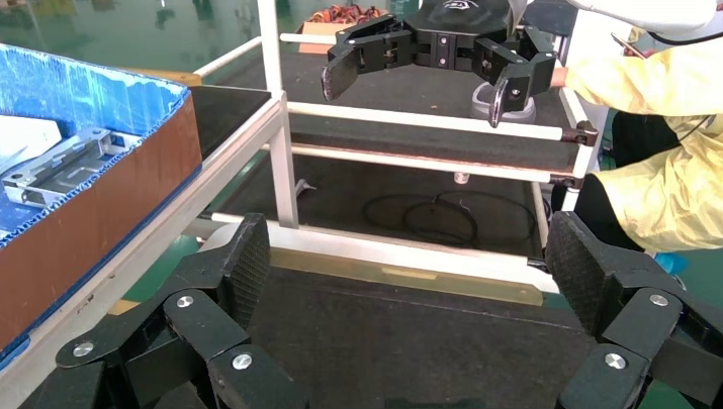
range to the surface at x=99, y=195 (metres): 0.31
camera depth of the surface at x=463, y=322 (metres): 0.58
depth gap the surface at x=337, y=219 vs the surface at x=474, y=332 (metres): 0.87
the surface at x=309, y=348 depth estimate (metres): 0.55
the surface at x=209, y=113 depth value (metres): 0.64
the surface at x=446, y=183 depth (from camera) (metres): 1.63
